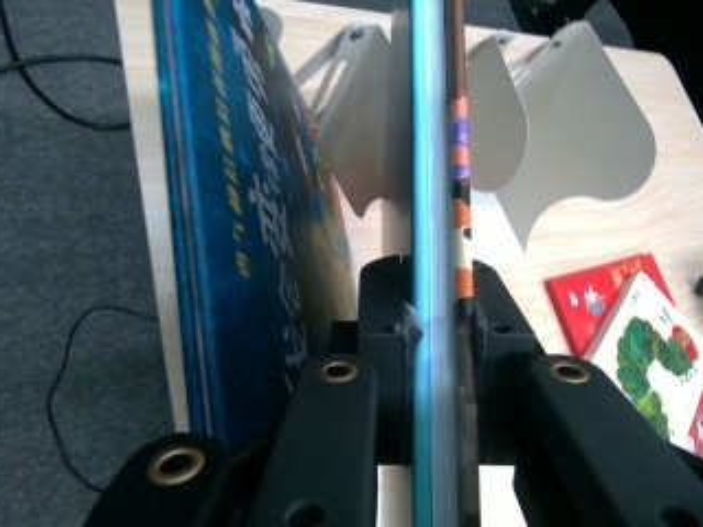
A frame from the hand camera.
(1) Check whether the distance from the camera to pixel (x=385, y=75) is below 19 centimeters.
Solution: No.
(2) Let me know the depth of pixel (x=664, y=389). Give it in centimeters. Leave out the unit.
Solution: 45.4
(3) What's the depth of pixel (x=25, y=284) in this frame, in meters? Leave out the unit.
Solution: 0.881
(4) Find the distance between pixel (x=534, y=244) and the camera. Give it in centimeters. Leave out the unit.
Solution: 49.2
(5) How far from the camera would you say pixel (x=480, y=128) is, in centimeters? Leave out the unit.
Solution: 35.8
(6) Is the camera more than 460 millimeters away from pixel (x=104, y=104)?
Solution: Yes.
